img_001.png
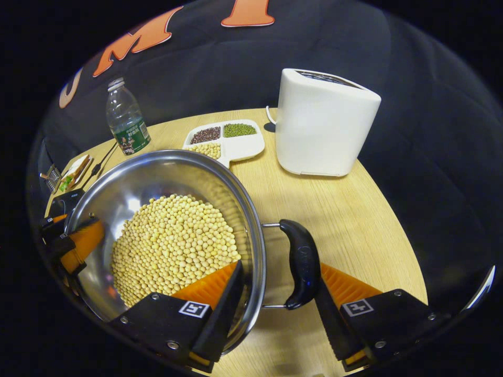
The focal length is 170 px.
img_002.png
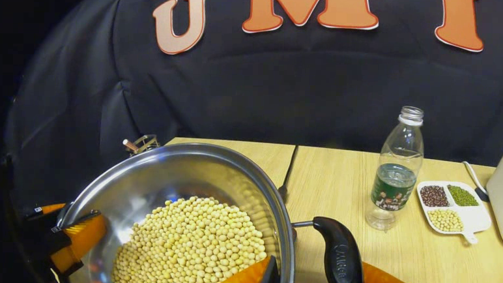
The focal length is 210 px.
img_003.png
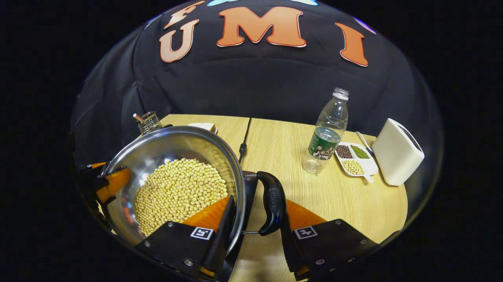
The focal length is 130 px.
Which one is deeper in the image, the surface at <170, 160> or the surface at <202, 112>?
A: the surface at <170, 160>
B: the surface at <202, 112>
B
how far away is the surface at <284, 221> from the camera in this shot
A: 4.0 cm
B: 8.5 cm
B
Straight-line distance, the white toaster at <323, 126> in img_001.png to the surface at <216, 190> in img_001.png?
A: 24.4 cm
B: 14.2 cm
B
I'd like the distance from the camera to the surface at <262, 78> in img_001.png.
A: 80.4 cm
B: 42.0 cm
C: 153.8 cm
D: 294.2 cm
B
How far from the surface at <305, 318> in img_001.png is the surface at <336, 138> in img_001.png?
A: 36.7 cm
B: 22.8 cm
B
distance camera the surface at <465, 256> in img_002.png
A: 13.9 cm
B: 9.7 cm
A
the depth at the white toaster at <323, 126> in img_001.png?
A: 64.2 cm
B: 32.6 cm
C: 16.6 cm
C
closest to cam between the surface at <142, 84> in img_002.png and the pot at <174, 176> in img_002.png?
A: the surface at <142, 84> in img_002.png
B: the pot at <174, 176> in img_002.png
B
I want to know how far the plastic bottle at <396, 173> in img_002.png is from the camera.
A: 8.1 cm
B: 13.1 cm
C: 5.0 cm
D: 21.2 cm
D
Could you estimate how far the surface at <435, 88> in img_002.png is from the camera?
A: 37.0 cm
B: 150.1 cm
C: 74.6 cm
A
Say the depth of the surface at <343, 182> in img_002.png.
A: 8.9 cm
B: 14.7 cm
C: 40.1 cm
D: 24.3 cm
C
